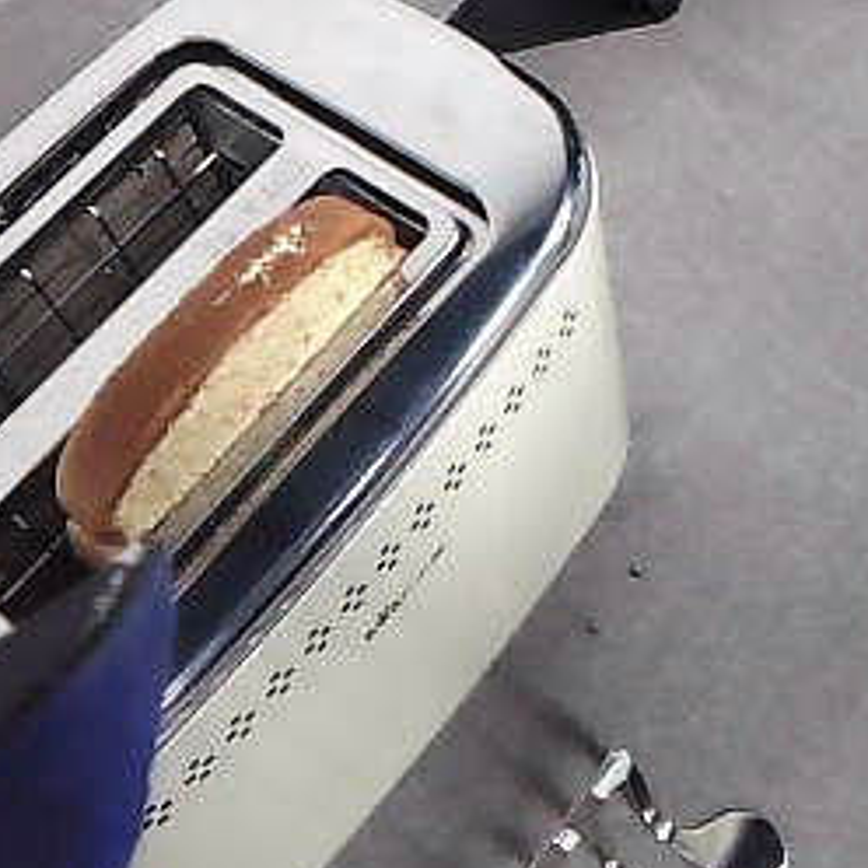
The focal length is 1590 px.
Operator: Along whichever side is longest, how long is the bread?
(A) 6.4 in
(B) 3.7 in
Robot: B
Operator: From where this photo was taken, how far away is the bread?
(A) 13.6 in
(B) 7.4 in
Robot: A
